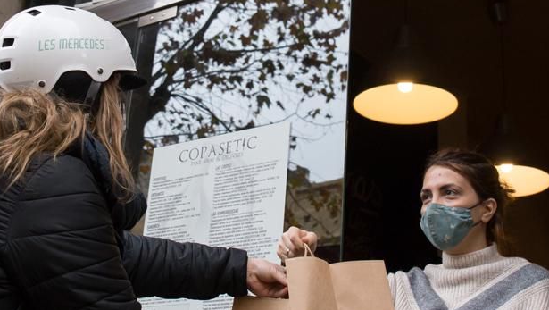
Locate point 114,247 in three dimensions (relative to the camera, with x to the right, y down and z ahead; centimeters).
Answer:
(-35, 20, 201)

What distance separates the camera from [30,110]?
2.11 m

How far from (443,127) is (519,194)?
2.74ft

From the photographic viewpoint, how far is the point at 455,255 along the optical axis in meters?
3.18

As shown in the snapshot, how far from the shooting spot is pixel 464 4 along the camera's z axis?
6.99m

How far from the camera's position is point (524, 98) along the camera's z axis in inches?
333

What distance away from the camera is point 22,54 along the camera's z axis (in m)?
2.45

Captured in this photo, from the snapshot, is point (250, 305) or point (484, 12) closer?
point (250, 305)

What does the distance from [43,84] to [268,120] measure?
181 cm

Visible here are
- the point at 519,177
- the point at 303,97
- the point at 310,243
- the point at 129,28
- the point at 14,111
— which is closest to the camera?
the point at 14,111

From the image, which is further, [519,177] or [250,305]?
[519,177]

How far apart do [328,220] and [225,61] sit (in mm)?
1115

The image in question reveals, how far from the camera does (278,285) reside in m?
2.52

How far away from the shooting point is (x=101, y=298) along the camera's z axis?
193 cm

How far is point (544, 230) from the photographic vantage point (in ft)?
31.3

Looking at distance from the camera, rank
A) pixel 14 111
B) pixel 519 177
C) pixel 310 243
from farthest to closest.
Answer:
pixel 519 177
pixel 310 243
pixel 14 111

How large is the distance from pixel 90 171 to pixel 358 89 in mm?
3868

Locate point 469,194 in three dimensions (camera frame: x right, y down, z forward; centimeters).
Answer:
(69, 14, 328)

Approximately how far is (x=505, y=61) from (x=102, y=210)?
632 cm

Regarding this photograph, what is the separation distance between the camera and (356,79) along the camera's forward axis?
590 centimetres

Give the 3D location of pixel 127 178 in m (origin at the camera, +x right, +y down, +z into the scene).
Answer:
(-0.34, 0.05, 2.14)

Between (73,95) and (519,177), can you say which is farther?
(519,177)

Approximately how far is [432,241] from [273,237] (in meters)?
0.76
